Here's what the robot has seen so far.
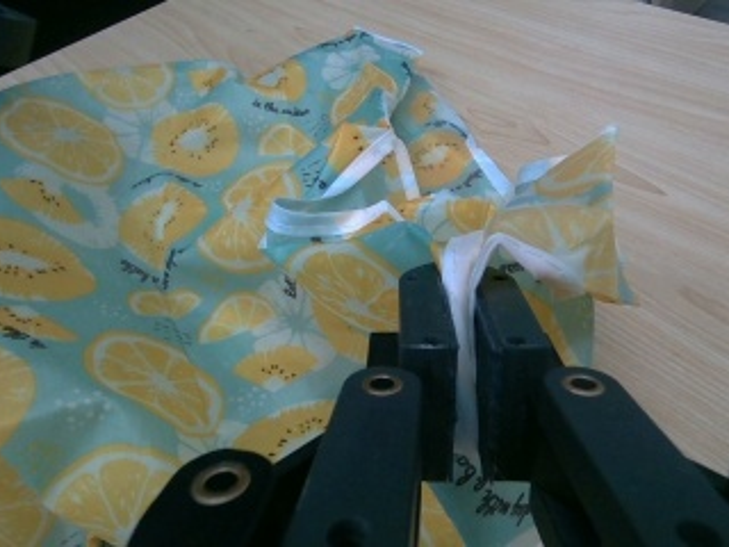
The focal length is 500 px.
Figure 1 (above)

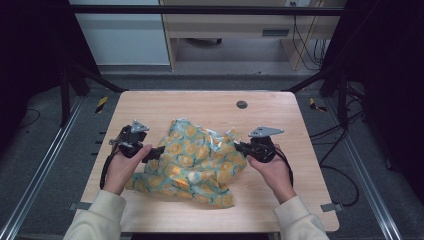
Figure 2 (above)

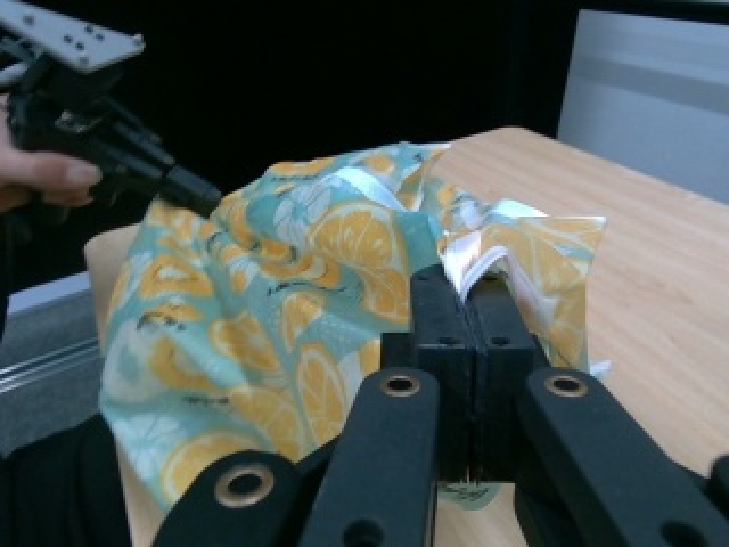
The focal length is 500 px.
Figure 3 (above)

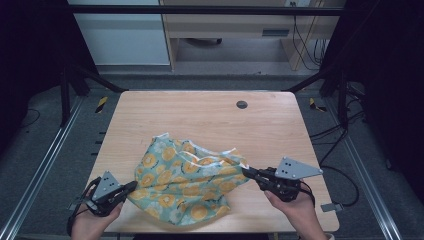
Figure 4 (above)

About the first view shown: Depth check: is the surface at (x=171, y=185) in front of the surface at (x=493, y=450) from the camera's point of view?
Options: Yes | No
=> No
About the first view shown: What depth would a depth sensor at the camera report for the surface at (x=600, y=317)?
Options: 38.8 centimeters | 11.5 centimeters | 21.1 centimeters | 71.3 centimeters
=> 21.1 centimeters
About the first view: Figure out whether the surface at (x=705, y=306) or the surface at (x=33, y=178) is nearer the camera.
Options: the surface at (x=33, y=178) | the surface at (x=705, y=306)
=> the surface at (x=705, y=306)
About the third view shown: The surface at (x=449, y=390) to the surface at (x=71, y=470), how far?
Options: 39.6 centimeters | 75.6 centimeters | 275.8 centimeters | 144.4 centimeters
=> 39.6 centimeters
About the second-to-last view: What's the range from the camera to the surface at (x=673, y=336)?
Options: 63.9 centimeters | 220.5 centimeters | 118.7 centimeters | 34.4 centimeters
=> 34.4 centimeters
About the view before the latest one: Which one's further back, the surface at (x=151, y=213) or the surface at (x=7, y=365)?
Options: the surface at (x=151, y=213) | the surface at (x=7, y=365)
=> the surface at (x=7, y=365)
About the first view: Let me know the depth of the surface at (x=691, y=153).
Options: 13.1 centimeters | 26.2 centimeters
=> 26.2 centimeters
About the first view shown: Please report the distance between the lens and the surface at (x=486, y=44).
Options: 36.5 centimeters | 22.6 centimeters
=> 36.5 centimeters
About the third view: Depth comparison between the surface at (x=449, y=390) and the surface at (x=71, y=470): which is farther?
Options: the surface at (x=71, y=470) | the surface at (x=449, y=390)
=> the surface at (x=71, y=470)
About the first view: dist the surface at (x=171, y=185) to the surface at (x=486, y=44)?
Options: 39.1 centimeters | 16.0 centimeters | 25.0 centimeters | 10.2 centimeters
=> 25.0 centimeters
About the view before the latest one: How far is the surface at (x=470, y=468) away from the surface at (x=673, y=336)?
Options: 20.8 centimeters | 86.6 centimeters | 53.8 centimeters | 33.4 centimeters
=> 33.4 centimeters
